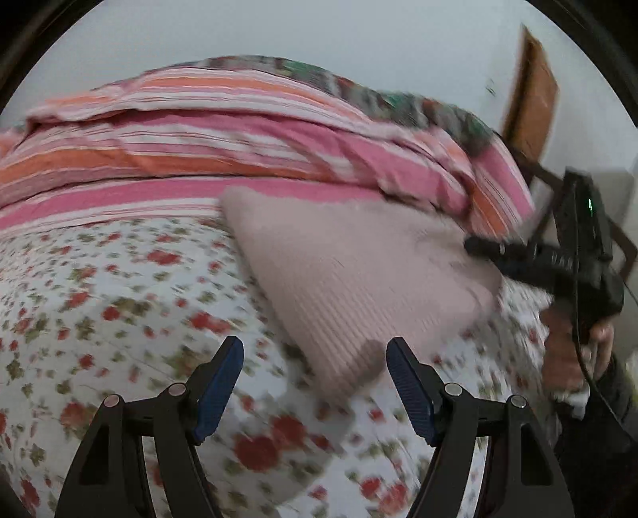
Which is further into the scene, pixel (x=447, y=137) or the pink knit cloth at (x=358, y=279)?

pixel (x=447, y=137)

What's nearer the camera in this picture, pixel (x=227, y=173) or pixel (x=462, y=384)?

pixel (x=462, y=384)

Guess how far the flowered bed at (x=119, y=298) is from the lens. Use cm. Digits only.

15.9

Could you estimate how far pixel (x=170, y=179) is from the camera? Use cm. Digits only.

32.7

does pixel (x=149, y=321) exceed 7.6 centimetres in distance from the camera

yep

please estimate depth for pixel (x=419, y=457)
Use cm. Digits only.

11.4

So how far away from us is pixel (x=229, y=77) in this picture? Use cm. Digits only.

30.2

